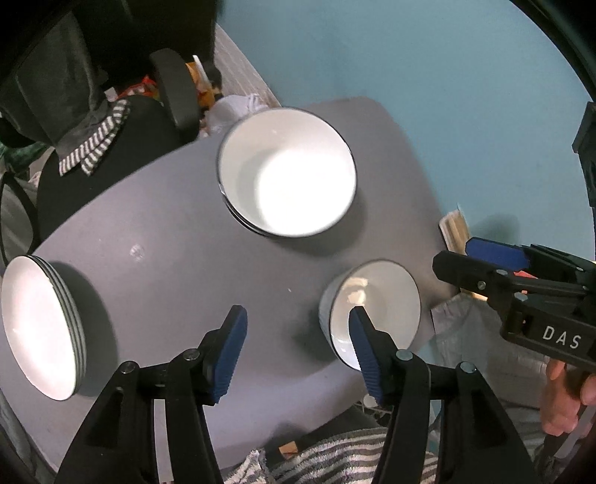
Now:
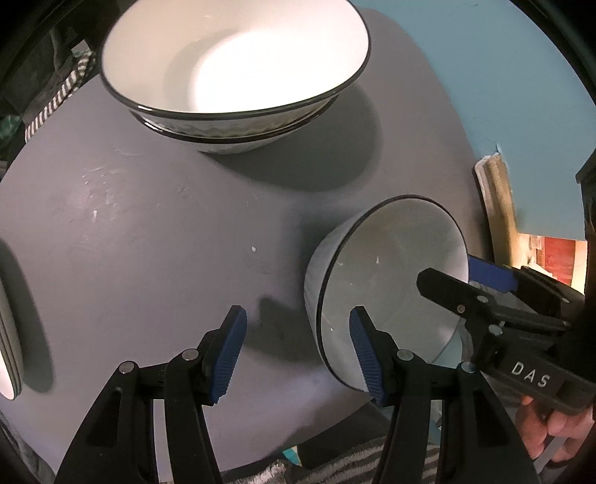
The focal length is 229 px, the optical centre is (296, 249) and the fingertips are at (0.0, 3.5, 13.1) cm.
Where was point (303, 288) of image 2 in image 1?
[318, 312]
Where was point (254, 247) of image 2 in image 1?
[289, 288]
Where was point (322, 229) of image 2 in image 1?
[330, 277]
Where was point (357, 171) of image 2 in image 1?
[351, 241]
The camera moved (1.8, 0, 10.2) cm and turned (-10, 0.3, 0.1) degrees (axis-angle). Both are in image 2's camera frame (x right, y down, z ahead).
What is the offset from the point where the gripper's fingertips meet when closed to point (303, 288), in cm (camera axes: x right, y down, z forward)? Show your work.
Match in image 1: (318, 312)
Lens distortion: too large to triangulate
Estimated depth: about 13.7 cm
Right of the camera = (x - centre x) * depth / focal length = (303 - 296) * 13.7 / 229 = 0.4 cm
Down from the camera = (y - centre y) * depth / focal length = (288 - 249) * 13.7 / 229 = 2.3 cm
Offset = (right, down, depth) - fingertips = (0.4, 2.3, 13.7) - (0.0, 3.5, 13.1) = (0.4, -1.2, 0.6) cm
Would closing now pinch that exact spot? maybe
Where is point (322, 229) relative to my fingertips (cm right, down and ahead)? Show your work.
Match in image 1: (330, 277)
Lens distortion: small
Without the rotation = (330, 277) rotated by (10, -0.3, -0.1) degrees = (329, 237)
Parallax in y = 237 - 229 = 8 px, too small to triangulate
Estimated depth: about 14.1 cm
Right of the camera = (x - centre x) * depth / focal length = (322 - 296) * 14.1 / 229 = 1.6 cm
Down from the camera = (y - centre y) * depth / focal length = (229 - 249) * 14.1 / 229 = -1.2 cm
Offset = (right, down, depth) - fingertips = (1.6, -1.2, 14.1) - (0.0, 3.5, 13.1) = (1.6, -4.7, 1.0) cm
Would closing now pinch that exact spot? no
